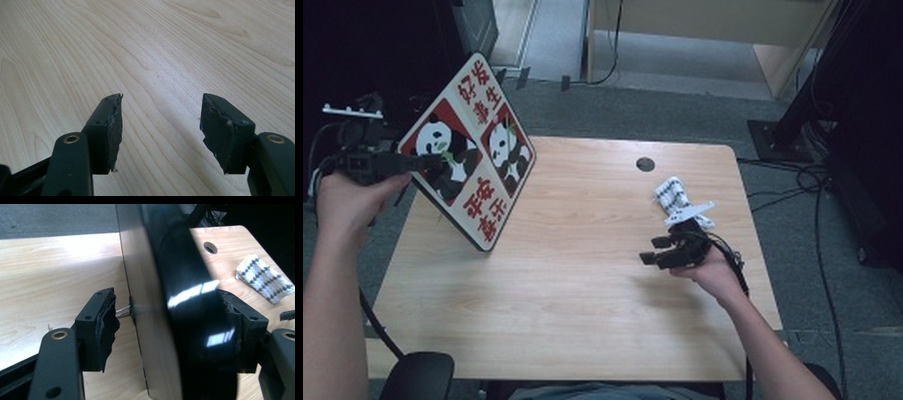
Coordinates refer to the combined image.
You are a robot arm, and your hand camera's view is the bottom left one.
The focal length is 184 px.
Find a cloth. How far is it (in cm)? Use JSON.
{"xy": [265, 278], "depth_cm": 49.9}
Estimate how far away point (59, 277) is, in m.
0.347
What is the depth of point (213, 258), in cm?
53.2
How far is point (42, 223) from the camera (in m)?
1.191
